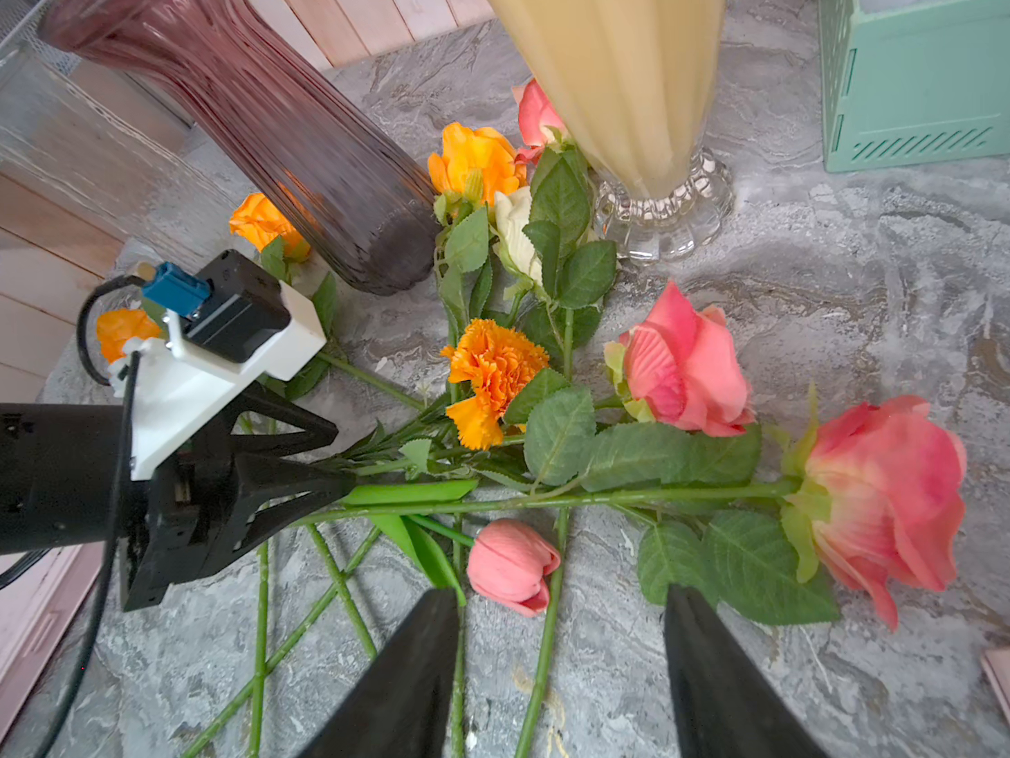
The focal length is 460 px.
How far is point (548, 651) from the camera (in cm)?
23.3
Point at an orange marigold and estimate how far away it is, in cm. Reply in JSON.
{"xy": [494, 375], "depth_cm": 24.3}
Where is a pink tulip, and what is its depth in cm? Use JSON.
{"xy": [512, 567], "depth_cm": 22.9}
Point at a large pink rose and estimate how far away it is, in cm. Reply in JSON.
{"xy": [883, 498], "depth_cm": 15.3}
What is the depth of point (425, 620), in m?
0.076
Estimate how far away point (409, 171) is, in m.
0.337
